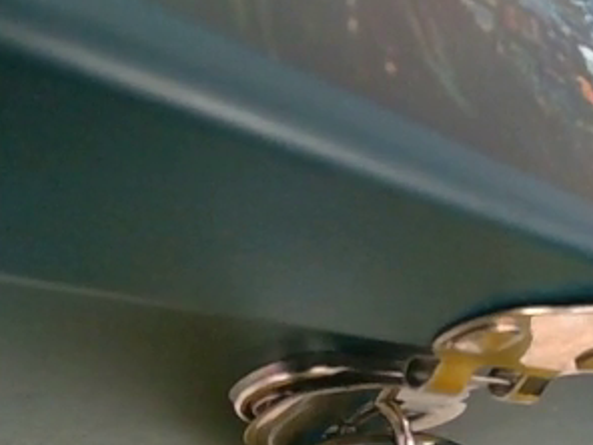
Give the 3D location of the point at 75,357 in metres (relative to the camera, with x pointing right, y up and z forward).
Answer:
(-0.020, -0.013, 0.075)

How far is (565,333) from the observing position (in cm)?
6.1

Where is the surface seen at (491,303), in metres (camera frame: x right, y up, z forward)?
(0.015, -0.006, 0.059)

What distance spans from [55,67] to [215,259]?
0.65 inches

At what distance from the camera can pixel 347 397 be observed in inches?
3.10

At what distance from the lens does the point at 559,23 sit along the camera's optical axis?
7.0 cm

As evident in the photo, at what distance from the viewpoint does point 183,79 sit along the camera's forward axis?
4.0 centimetres

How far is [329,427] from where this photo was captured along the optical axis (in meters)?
0.082

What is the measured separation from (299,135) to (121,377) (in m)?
0.046

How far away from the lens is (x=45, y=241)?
0.046 metres

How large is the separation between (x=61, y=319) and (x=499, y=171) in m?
0.039

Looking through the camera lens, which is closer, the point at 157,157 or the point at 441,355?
the point at 157,157

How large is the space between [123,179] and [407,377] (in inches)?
1.61

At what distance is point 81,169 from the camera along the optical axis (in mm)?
42

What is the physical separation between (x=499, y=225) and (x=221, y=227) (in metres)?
0.018

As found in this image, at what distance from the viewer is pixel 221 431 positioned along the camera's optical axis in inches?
3.85

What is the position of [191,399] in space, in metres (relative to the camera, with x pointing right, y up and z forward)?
(-0.011, -0.019, 0.087)

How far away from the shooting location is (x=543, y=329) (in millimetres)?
60
